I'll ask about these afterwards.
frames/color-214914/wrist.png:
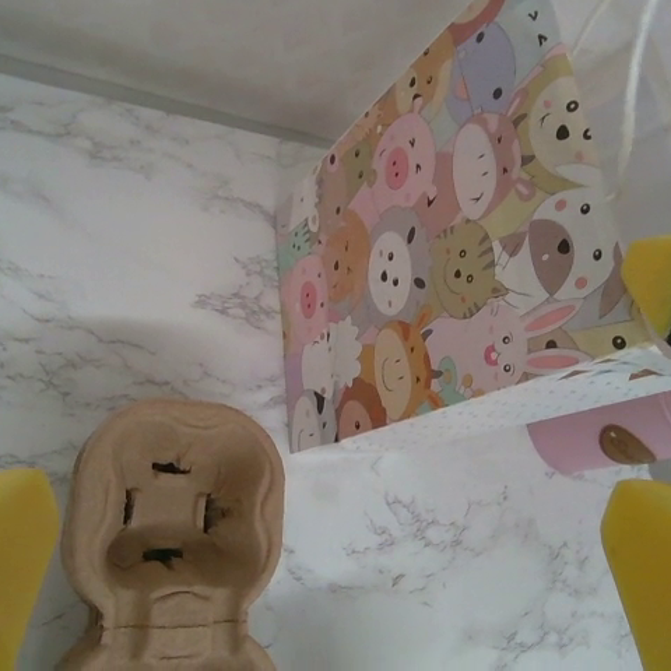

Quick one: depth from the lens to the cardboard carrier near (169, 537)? 30.3 centimeters
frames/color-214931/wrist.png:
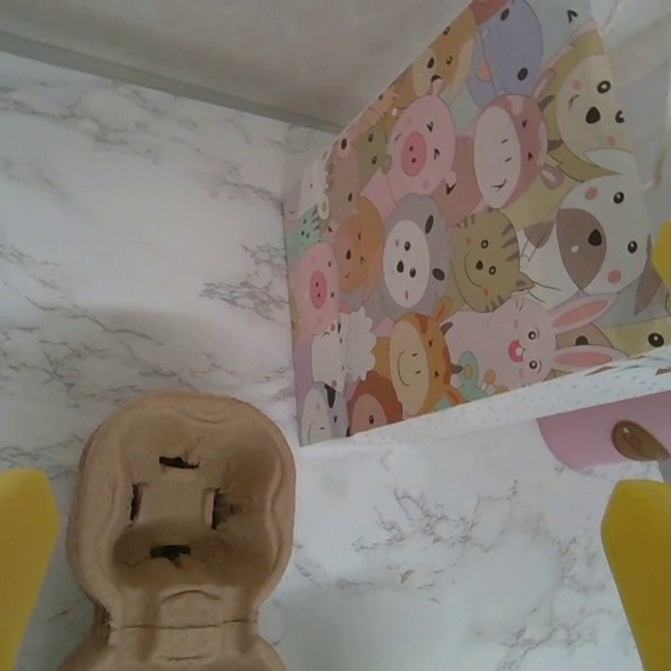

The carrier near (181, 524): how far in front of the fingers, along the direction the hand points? 13.8 centimeters
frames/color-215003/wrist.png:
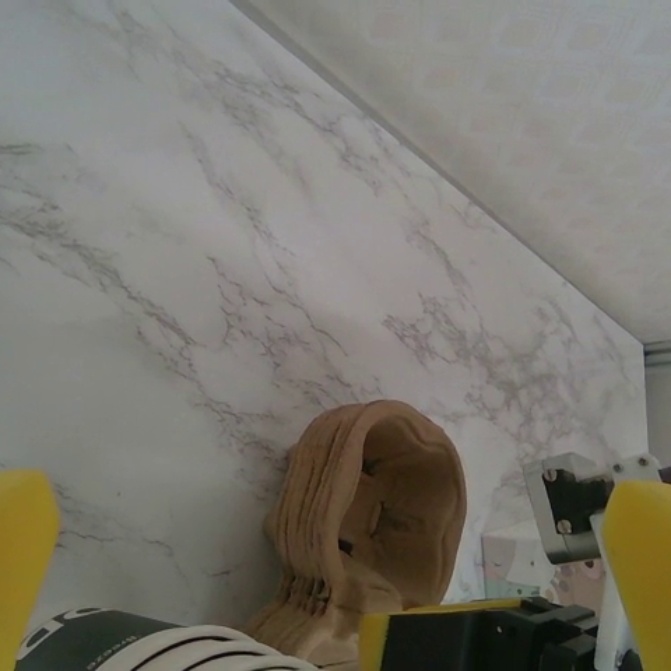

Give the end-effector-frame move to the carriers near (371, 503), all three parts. right by 2.4 centimeters; down by 18.0 centimeters; forward by 16.9 centimeters
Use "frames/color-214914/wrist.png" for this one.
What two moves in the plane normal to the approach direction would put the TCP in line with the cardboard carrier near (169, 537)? left by 9.0 centimeters; down by 17.6 centimeters
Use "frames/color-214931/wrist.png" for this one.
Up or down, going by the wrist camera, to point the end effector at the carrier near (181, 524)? down
